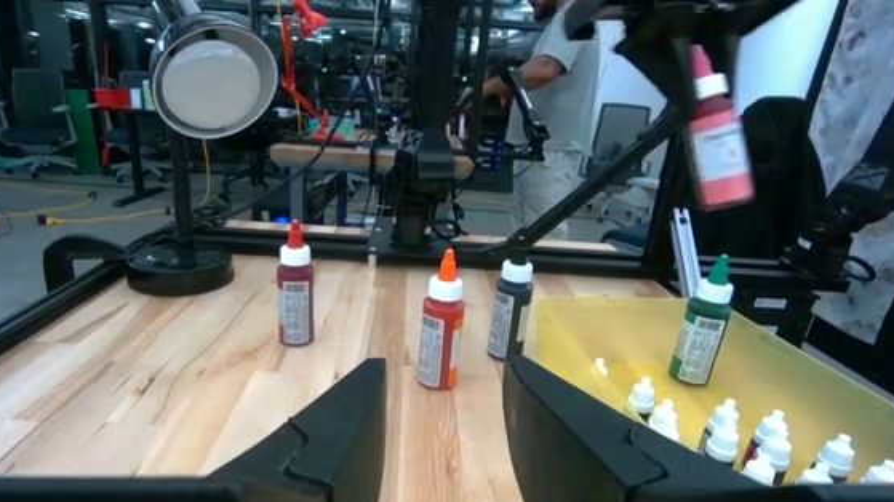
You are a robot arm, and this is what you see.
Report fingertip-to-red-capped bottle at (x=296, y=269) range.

about 38.9 centimetres

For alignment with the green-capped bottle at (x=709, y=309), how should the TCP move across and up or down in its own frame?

26.1 centimetres right, 11.4 centimetres down

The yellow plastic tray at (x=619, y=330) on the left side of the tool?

no

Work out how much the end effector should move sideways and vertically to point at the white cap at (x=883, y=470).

28.3 centimetres right, 15.4 centimetres down

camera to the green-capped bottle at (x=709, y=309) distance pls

about 45.7 centimetres

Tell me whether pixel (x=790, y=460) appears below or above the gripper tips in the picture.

below

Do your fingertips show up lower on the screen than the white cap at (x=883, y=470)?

no

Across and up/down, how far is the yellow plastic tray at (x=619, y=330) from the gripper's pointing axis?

19.8 centimetres right, 14.8 centimetres down

